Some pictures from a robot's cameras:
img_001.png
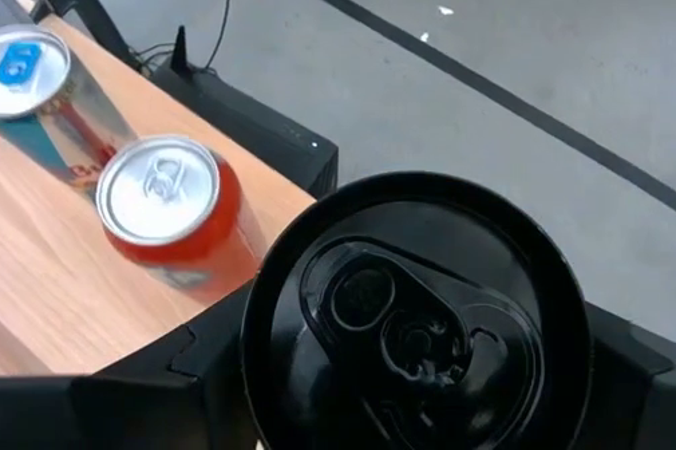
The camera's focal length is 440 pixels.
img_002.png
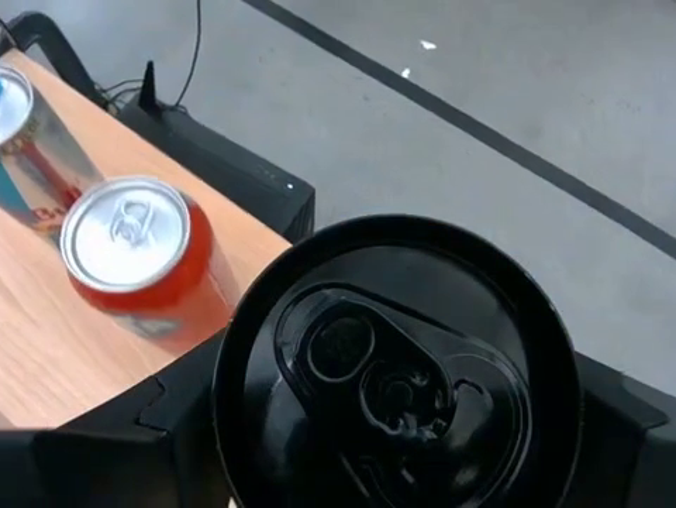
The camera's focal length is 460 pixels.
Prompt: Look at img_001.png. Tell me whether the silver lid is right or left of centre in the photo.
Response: left

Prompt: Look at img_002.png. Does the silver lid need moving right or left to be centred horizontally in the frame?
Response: right

